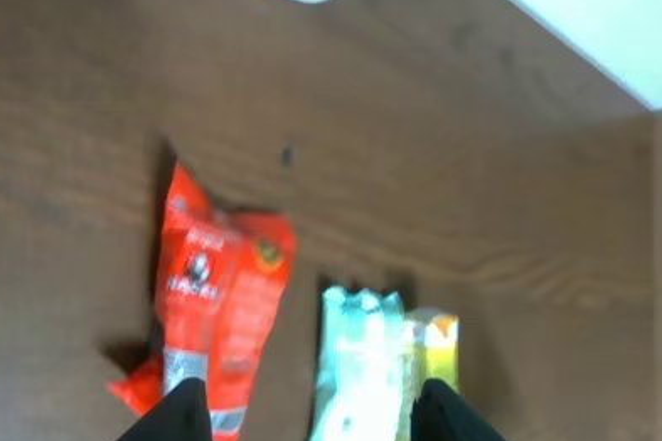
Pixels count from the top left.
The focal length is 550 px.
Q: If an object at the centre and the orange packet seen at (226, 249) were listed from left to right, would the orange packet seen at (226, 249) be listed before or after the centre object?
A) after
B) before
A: B)
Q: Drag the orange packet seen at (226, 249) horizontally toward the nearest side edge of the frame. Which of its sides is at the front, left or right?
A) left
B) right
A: A)
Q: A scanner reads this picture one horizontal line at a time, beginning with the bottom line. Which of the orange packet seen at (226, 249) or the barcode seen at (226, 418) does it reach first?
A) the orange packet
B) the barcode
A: B)
